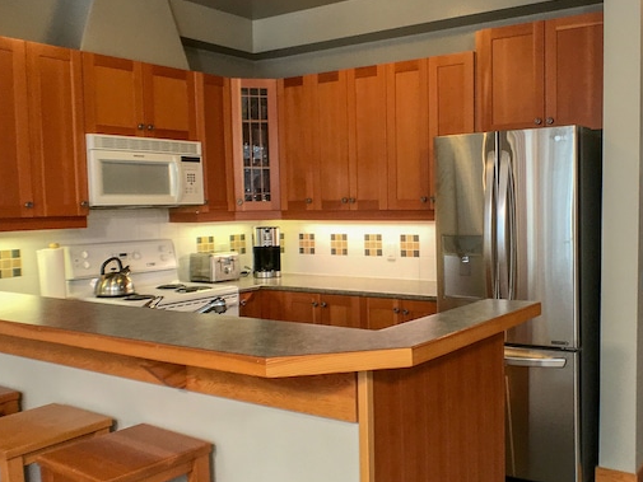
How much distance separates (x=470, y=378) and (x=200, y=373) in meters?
0.77

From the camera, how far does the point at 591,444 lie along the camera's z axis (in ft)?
10.5

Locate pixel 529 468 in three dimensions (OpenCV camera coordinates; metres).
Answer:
(1.03, 1.13, 3.25)

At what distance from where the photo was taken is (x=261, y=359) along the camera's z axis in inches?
62.0

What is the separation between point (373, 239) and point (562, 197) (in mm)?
1986

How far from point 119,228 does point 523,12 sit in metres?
2.83

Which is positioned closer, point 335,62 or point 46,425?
point 46,425

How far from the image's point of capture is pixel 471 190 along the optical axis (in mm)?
3430

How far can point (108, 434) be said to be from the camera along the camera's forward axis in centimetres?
209

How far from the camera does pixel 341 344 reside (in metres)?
1.65

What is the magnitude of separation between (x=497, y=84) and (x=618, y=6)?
923 mm

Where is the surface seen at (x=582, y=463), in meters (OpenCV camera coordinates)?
(1.27, 1.09, 3.15)

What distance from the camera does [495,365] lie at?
6.99 ft

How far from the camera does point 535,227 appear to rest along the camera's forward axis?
10.5 ft

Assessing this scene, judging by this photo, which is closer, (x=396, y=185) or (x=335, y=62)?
(x=396, y=185)

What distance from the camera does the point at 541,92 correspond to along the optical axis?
3717mm

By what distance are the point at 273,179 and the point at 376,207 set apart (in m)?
0.88

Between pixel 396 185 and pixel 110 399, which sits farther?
pixel 396 185

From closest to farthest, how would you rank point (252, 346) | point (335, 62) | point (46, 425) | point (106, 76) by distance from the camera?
point (252, 346), point (46, 425), point (106, 76), point (335, 62)

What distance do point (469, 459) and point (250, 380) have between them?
2.28 feet

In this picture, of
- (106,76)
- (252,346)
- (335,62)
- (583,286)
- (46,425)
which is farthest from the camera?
(335,62)

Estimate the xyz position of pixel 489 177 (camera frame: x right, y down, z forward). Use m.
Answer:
(0.83, -0.31, 3.34)

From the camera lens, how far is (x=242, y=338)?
1.81 m
